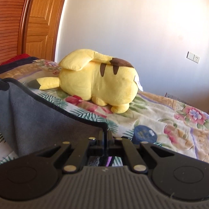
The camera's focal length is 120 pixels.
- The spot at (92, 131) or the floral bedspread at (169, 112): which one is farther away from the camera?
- Looks like the floral bedspread at (169, 112).
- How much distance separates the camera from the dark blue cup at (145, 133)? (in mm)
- Around 290 millimeters.
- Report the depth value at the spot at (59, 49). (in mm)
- Estimated at 1661 millimeters.
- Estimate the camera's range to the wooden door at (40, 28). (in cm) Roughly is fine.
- Maybe 118 centimeters.
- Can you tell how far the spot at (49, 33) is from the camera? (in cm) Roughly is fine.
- 136 centimeters or so.
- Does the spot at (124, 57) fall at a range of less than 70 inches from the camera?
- yes
